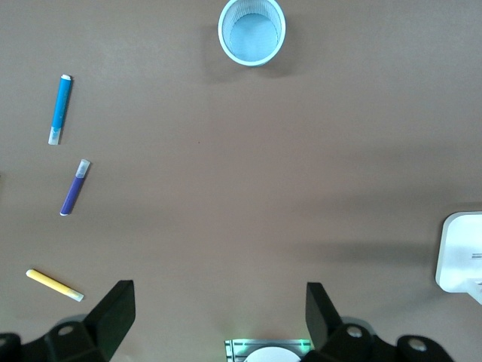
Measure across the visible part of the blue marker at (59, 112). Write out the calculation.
Actual size ≈ 13.6 cm
Edge pixels: (53, 144), (67, 74)
Size in pixels = √((67 − 53)² + (144 − 74)²) = 71 px
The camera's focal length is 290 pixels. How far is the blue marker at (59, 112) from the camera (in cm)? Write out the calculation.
Depth = focal length × actual size ÷ size in pixels = 290 × 13.6 ÷ 71 = 55.5 cm
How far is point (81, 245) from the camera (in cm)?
62.4
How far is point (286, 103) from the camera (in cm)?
50.7
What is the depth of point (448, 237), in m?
0.55
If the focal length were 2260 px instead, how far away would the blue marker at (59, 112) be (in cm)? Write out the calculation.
Depth = focal length × actual size ÷ size in pixels = 2260 × 13.6 ÷ 71 = 432.9 cm
